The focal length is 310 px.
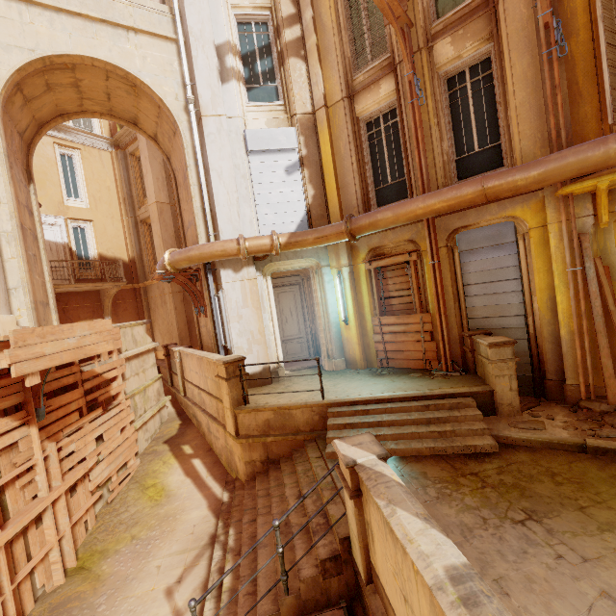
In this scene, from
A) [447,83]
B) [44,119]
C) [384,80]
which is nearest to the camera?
[447,83]

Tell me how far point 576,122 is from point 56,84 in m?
12.6

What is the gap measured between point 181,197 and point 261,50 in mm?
5257

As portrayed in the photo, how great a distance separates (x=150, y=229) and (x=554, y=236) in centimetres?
1871

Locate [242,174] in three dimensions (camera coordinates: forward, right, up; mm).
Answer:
(9094, -1947, 3936)

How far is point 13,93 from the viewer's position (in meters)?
7.61

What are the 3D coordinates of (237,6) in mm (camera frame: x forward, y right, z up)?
(9203, -2114, 9016)

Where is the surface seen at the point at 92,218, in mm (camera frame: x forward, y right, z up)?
(16797, -11732, 4855)

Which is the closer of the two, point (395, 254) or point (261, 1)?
point (395, 254)

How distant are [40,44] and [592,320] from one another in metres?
13.6

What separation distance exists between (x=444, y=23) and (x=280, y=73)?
4656 millimetres

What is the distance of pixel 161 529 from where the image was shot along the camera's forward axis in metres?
6.74

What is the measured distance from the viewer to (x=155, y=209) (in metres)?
16.3

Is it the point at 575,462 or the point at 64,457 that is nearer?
the point at 575,462

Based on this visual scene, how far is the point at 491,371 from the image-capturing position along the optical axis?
245 inches

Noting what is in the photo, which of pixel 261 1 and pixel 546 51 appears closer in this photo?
pixel 546 51

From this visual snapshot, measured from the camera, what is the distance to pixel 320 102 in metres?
9.20

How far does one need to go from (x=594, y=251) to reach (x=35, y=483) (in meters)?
11.1

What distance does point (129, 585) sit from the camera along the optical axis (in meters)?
5.52

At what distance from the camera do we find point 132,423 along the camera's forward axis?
944 cm

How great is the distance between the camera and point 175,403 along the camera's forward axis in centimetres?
1314

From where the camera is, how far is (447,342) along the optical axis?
7602 millimetres

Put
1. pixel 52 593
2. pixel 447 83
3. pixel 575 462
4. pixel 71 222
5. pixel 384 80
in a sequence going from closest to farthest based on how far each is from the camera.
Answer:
pixel 575 462 → pixel 52 593 → pixel 447 83 → pixel 384 80 → pixel 71 222
